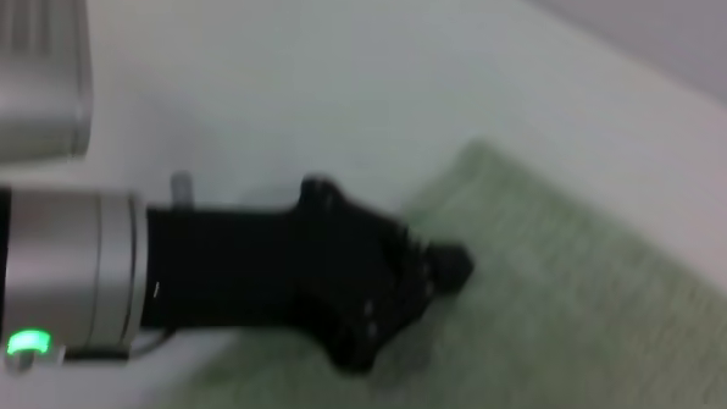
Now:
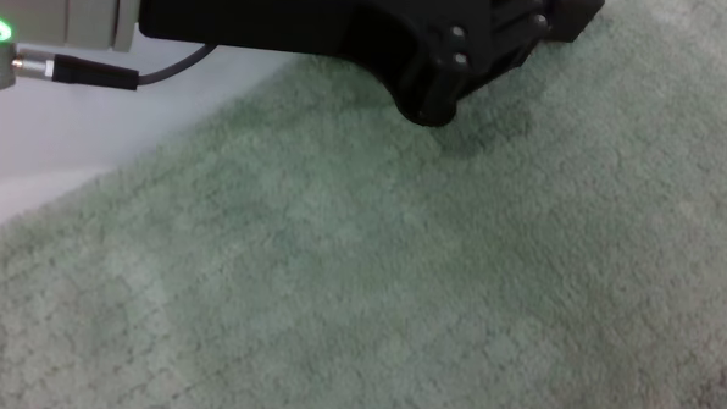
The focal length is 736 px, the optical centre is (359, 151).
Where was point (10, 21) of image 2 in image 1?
[50, 332]
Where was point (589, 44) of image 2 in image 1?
[471, 294]
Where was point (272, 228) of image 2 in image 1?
out of view
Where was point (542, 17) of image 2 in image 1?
[430, 284]
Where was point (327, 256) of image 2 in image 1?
out of view
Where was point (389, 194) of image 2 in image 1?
out of view
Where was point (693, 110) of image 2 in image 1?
[554, 343]
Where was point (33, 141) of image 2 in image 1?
out of view
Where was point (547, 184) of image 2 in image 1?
out of view
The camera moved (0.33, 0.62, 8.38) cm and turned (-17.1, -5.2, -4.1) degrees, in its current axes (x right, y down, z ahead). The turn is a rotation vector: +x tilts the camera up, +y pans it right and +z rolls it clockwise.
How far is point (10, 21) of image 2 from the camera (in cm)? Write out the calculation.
Match in image 1: (50, 332)
Lens distortion: small
With the camera's turn undone = (50, 332) rotated by (17.1, 5.2, 4.1) degrees = (129, 88)
Parallax in x = 129 - 10 = 119 px
Pixels from centre = 129 - 359 = -230 px
Depth = (focal length * move right - pixels from centre * move ahead) / parallax = (736 * 0.33 - (-230) * 8.38) / 119 = (242.88 - (-1927.4)) / 119 = 2170.28 / 119 = 18.2 cm
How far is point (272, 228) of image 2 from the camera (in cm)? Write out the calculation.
Match in image 1: out of view, so can't triangulate
Estimated depth ~ 23.5 cm
